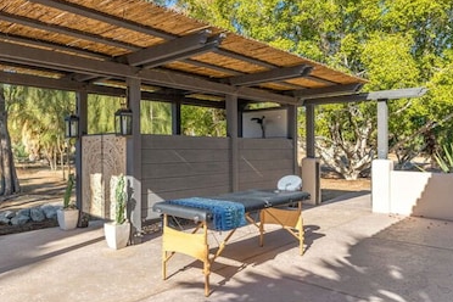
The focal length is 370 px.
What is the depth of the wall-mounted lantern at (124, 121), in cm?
535.5
